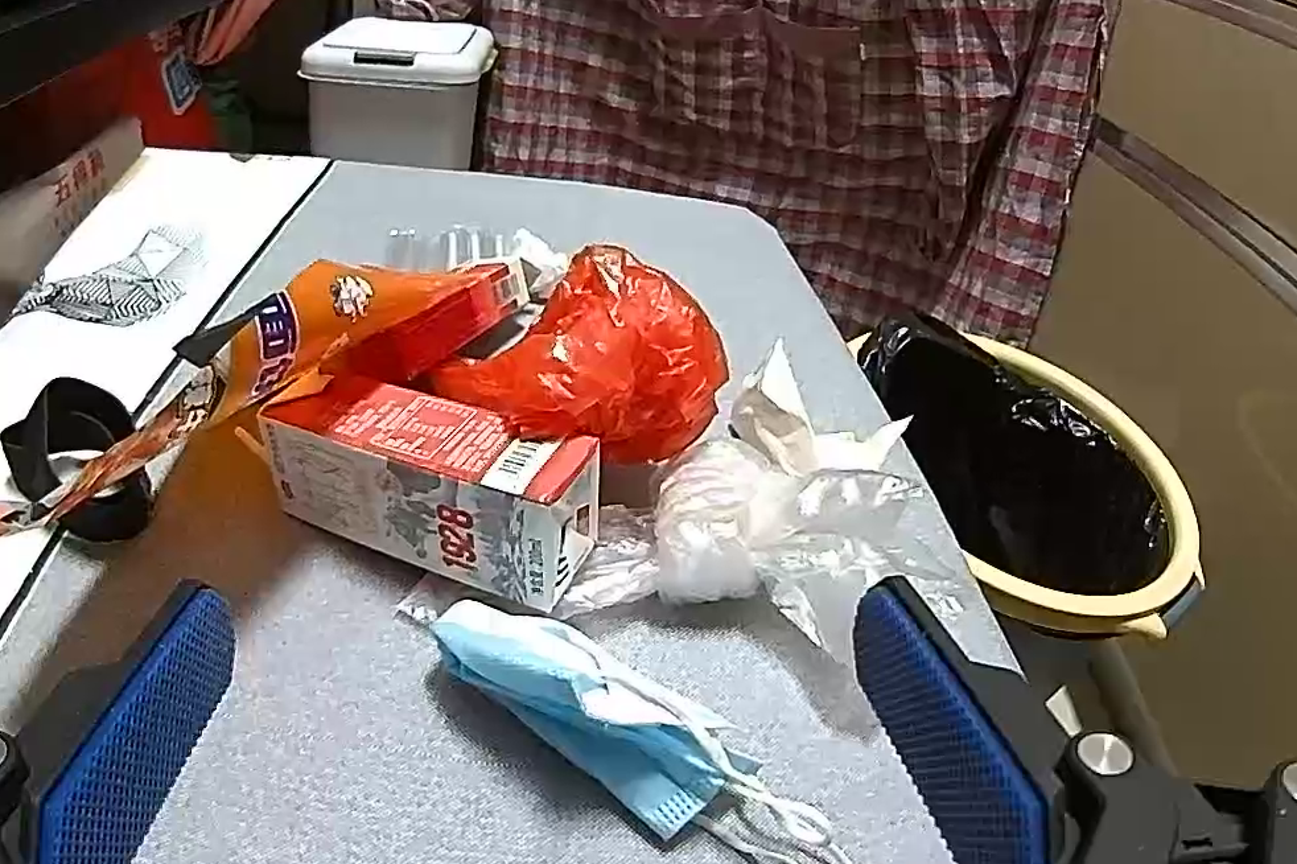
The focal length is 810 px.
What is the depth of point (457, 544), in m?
0.26
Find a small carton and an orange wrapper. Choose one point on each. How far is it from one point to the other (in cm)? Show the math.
Small carton: pixel (425, 478), depth ≈ 25.2 cm
Orange wrapper: pixel (300, 329), depth ≈ 23.4 cm
Gap in the image plane ≈ 5.8 cm
Depth gap = 25.2 - 23.4 = 1.8 cm
Straight-line distance = sqrt(gap in the image plane^2 + depth gap^2) = sqrt(5.8^2 + 1.8^2) = 6.1 cm
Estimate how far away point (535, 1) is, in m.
0.96
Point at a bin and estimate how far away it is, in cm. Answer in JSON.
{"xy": [396, 91], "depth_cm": 80.5}
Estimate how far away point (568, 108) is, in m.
1.05
